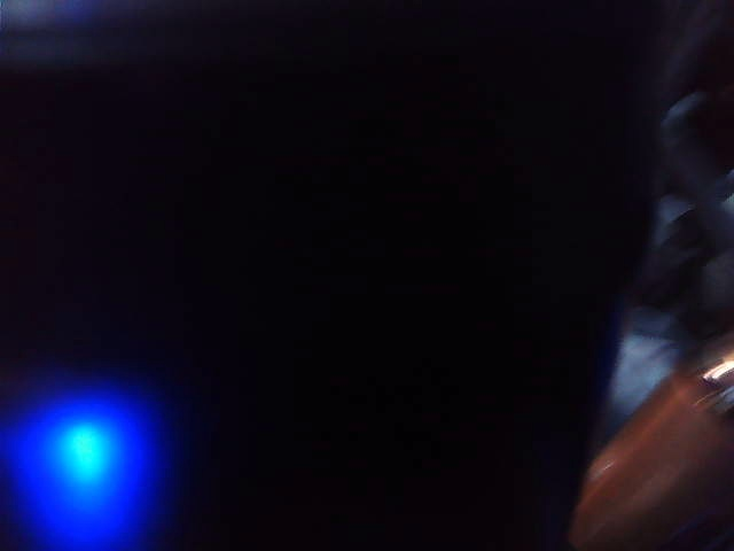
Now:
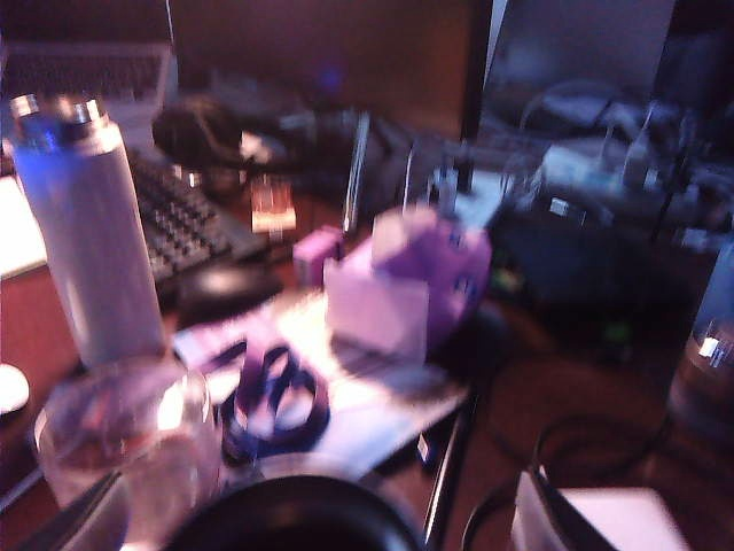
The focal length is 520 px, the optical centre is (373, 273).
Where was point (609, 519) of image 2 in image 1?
out of view
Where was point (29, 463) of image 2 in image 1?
out of view
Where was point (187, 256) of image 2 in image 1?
out of view
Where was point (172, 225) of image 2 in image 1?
out of view
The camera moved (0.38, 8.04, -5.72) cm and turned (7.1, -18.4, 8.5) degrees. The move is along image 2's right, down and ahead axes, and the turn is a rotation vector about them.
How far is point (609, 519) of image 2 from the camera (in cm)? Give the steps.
Match in image 1: out of view, so can't triangulate
Depth by eye ~ 27.5 cm
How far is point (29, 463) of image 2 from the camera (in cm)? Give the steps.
Match in image 1: out of view, so can't triangulate
Depth by eye ~ 33.7 cm
